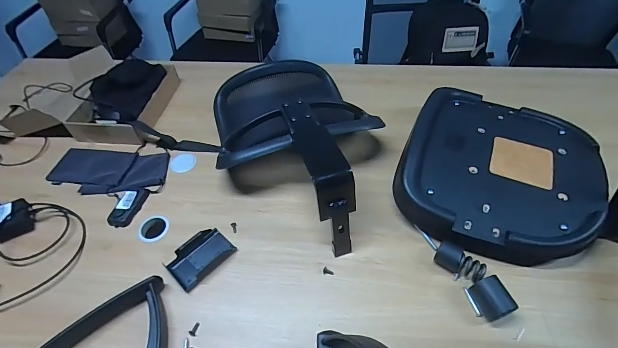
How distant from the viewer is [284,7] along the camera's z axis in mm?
2222

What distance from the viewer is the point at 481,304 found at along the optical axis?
0.599m

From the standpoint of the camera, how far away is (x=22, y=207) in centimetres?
77.5

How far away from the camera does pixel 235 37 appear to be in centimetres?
198.9

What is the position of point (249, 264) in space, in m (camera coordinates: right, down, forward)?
(-0.124, 0.191, 0.689)

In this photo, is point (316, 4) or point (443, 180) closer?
point (443, 180)

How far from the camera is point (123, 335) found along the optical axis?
23.77 inches

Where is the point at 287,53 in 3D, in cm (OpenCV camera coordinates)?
(-15.0, -84.8, 231.3)

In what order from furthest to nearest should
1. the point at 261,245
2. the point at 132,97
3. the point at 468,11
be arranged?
1. the point at 468,11
2. the point at 132,97
3. the point at 261,245

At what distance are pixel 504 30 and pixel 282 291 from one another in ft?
6.778

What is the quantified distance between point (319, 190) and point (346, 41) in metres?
2.269

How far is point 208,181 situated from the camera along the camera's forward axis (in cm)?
84.3

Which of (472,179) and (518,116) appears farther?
(518,116)

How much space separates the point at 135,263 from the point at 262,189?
1.047ft

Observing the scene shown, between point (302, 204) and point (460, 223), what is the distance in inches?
13.42

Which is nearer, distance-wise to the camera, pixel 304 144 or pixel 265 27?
pixel 304 144

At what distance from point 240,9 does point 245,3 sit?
0.163 feet

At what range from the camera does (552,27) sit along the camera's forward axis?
6.454 ft

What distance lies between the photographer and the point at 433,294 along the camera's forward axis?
63.1cm

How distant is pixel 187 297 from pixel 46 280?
0.302m

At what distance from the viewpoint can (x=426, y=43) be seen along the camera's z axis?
1.260 m

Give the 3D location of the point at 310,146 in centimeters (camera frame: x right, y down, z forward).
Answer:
(0.2, -5.5, 66.3)

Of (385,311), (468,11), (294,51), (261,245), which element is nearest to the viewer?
(385,311)
